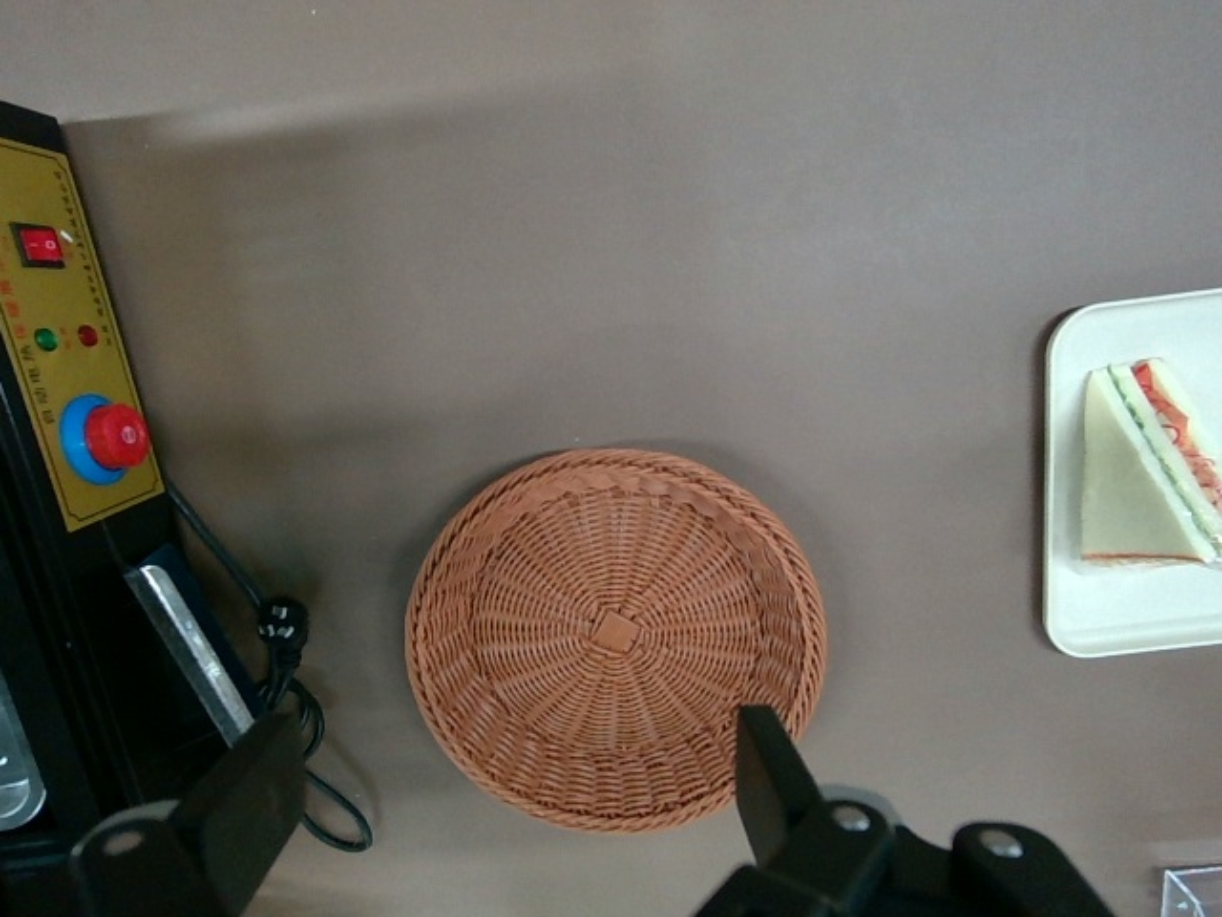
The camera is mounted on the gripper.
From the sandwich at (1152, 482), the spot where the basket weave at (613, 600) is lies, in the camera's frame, 13.6 in to the left, 3.5 in down and 3.1 in forward.
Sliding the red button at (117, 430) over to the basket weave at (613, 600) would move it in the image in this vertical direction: down.
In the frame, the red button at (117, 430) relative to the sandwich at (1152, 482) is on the left.
